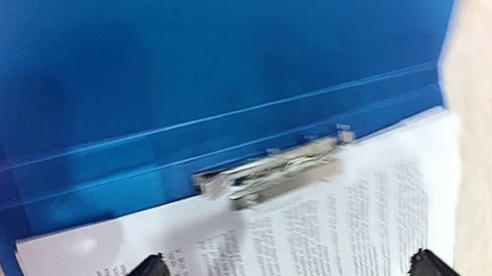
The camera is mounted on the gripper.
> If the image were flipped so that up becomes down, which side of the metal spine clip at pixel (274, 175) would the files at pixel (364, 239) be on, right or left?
right
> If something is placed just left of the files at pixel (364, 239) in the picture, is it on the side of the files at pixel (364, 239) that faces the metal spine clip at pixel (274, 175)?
yes
